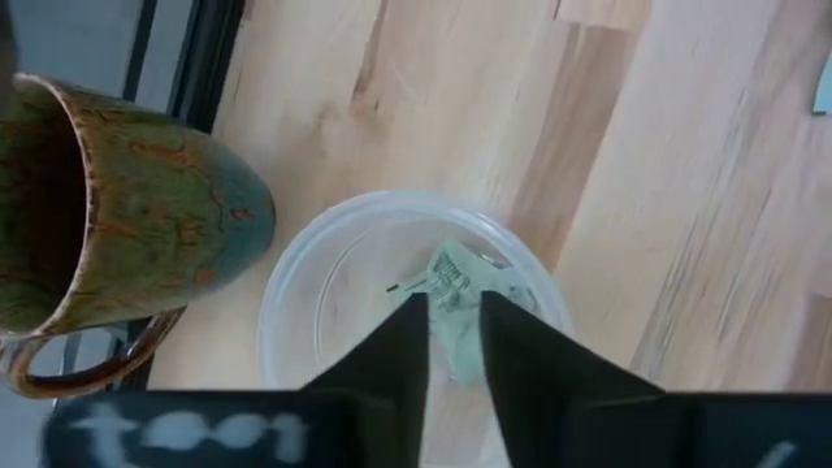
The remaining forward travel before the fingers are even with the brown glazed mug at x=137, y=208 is 5.0 cm.
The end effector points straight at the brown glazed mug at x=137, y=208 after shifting 11.3 cm to the left and 1.4 cm up.
